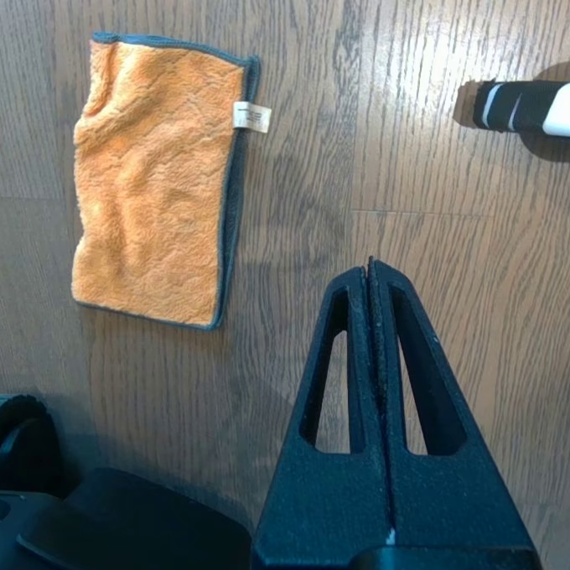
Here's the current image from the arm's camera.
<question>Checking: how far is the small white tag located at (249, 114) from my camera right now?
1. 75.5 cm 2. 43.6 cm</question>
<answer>2</answer>
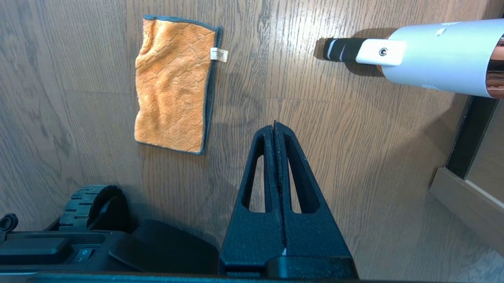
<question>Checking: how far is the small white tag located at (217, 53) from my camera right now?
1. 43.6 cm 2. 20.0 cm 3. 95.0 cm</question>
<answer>1</answer>
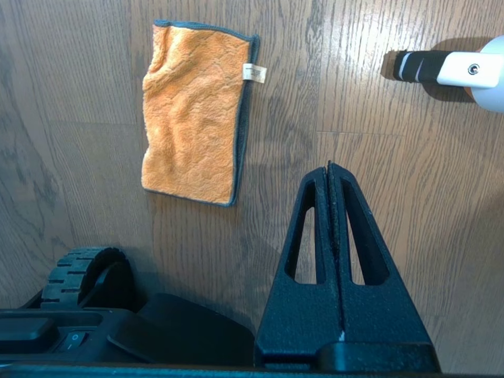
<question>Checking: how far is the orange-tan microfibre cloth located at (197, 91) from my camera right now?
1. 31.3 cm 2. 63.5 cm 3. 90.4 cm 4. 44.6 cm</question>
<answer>4</answer>
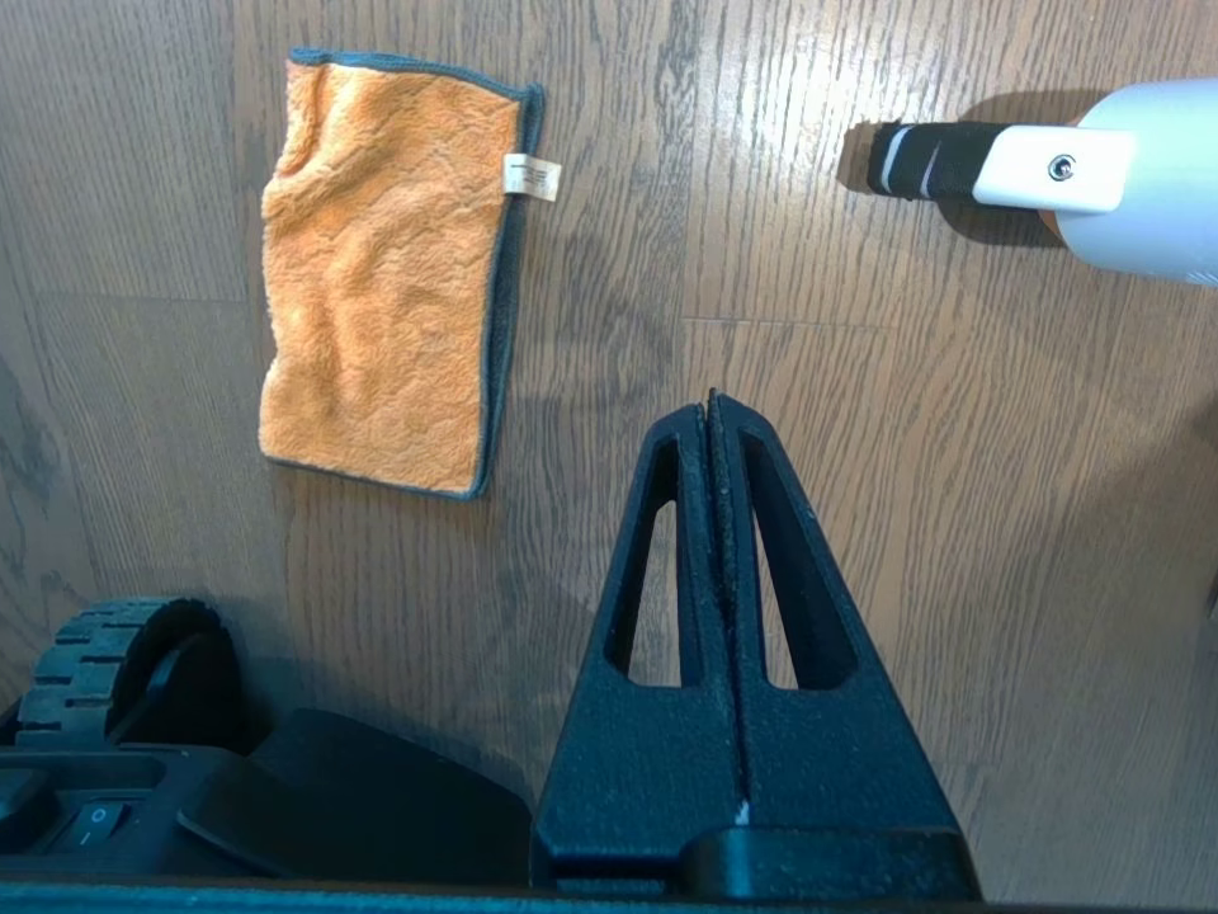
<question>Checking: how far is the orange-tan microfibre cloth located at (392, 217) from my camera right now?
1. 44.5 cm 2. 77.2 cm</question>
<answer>1</answer>
